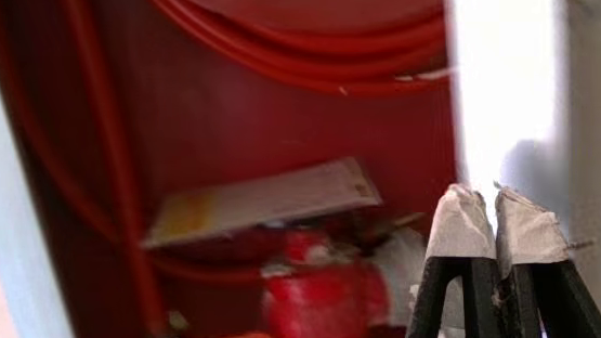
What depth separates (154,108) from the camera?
69.4 cm

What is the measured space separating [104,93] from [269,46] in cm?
14.3

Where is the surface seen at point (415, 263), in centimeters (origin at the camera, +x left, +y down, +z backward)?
(-10.8, 9.0, -65.2)

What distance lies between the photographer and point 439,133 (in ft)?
2.390

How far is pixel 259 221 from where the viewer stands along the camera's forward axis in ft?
1.946

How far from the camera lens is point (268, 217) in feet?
1.967

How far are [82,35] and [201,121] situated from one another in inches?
5.19

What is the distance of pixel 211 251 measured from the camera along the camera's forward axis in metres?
0.721

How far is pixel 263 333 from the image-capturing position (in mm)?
656

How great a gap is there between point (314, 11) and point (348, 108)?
0.514 feet

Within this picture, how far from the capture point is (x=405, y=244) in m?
0.673

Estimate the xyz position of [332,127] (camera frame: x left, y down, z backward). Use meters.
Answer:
(-0.033, -0.041, -0.717)

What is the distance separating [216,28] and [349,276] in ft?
0.800

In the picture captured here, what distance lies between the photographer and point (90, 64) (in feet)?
2.046

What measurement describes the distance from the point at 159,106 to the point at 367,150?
0.203 metres

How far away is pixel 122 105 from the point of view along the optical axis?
0.681 metres

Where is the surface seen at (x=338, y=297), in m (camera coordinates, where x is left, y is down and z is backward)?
(-0.034, 0.118, -0.638)

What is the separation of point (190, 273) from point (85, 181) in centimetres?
12.7
